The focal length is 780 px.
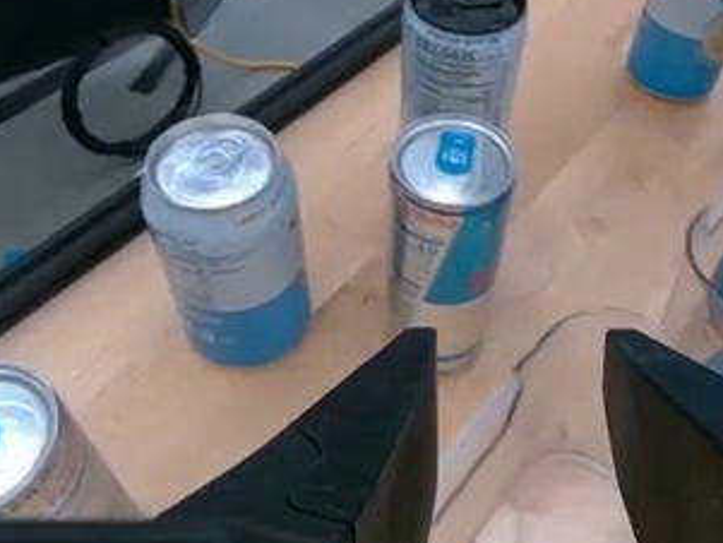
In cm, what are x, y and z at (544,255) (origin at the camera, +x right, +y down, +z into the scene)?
(10.8, -0.9, 45.2)

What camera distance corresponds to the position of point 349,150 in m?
0.50

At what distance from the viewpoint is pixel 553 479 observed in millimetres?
373

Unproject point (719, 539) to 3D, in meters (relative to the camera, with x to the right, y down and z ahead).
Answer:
(0.033, 0.024, 0.068)

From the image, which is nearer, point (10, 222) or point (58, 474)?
point (58, 474)

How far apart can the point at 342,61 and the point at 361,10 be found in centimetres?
159.0

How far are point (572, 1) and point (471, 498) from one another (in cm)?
41.6

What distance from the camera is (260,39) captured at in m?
1.96

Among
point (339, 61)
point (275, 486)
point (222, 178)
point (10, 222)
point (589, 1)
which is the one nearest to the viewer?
point (275, 486)

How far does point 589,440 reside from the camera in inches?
15.10

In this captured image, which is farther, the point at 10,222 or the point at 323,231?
the point at 10,222

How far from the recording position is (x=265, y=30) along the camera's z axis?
197.9 cm

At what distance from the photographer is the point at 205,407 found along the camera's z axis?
0.40 metres

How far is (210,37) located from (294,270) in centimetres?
173.3

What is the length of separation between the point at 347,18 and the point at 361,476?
6.772 feet

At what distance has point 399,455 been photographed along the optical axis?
7.5cm

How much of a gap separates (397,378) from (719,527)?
3.6cm

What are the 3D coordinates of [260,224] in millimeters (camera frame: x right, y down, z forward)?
(-40, -20, 327)

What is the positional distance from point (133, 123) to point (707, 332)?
1.55 metres

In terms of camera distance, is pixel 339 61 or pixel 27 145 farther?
pixel 27 145

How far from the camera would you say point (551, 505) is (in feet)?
1.20

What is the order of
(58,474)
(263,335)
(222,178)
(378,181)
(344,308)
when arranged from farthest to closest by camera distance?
(378,181) → (344,308) → (263,335) → (222,178) → (58,474)

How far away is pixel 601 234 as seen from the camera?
46.1 centimetres
